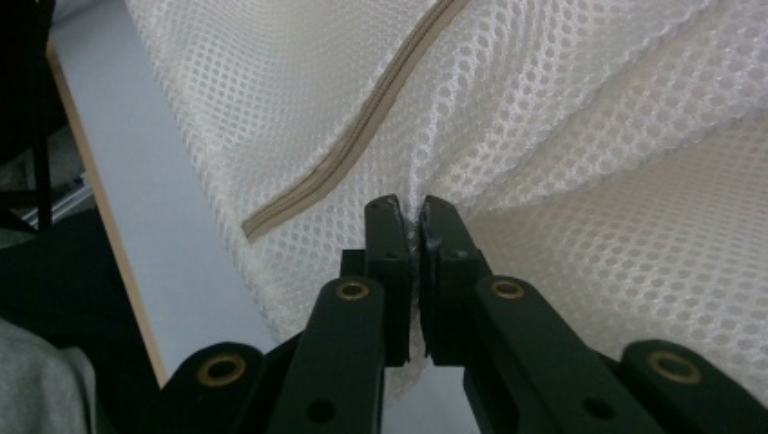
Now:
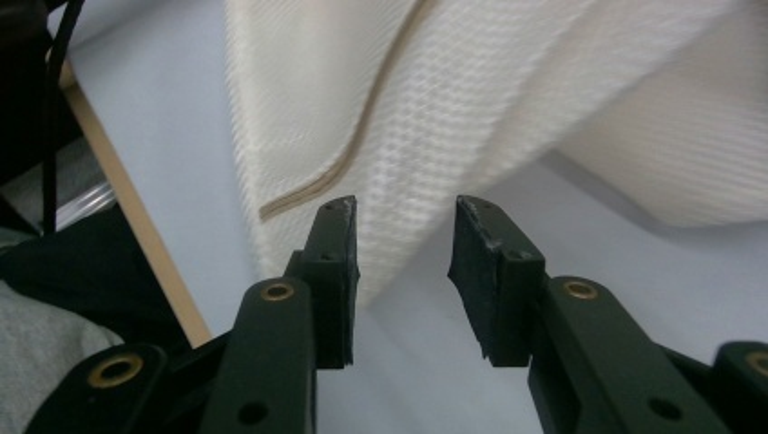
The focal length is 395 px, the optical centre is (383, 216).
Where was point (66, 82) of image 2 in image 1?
[50, 55]
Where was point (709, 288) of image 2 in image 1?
out of view
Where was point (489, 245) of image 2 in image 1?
on the gripper
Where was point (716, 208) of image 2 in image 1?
out of view
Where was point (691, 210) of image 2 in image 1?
out of view
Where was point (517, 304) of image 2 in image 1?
on the gripper
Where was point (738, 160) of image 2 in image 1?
out of view
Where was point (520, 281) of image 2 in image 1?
on the gripper
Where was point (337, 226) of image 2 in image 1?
on the gripper
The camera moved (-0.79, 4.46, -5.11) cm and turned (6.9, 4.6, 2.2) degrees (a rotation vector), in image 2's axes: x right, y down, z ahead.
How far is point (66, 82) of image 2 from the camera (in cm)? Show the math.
Match in image 1: (50, 55)
Lens distortion: small
Without the rotation = (50, 55) rotated by (-6.9, -4.6, -2.2) degrees = (2, 112)
Parallax in x = 2 - 66 = -64 px
Pixels from centre = 2 - 383 = -381 px
Depth = (focal length · move right - pixels from centre · move ahead) / parallax = (395 · (-0.79) - (-381) · (-5.11)) / (-64) = (-312.05 - 1946.91) / (-64) = -2258.96 / (-64) = 35.3 cm
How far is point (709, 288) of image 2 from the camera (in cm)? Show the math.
Match in image 1: out of view, so can't triangulate
Depth by eye ≈ 16.9 cm
